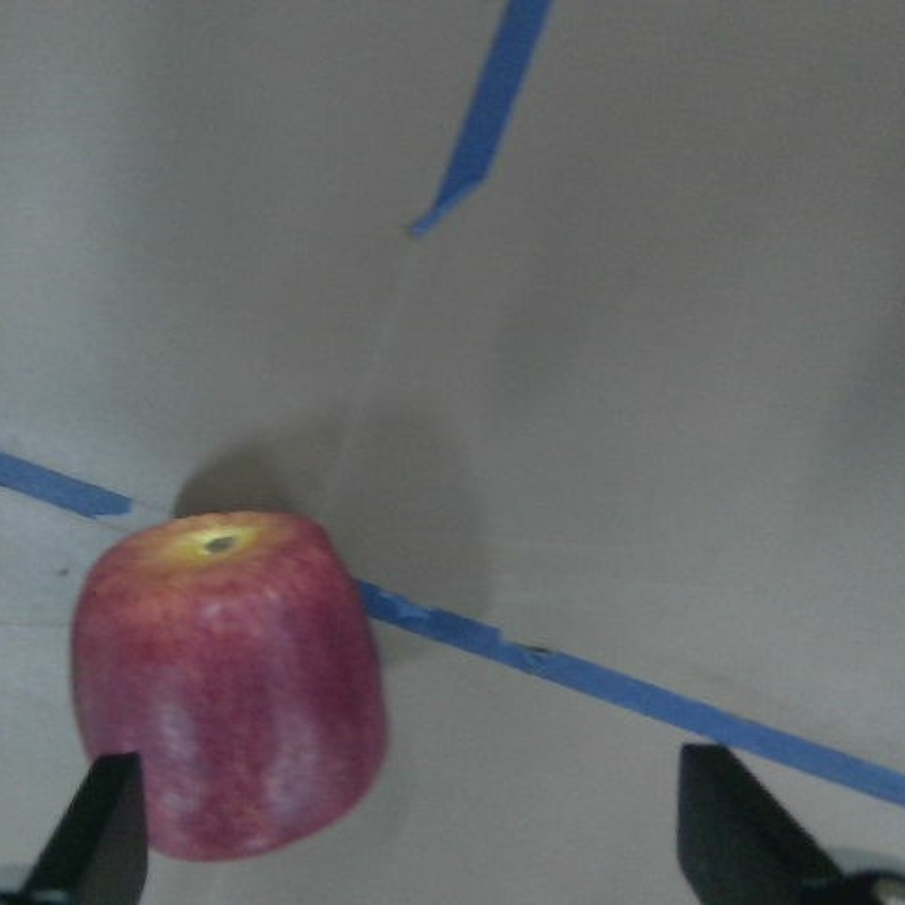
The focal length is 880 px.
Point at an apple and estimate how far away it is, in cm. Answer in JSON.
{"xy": [227, 664], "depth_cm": 19.2}
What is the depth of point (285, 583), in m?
0.20
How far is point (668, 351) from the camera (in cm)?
21.9
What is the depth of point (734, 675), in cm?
24.4
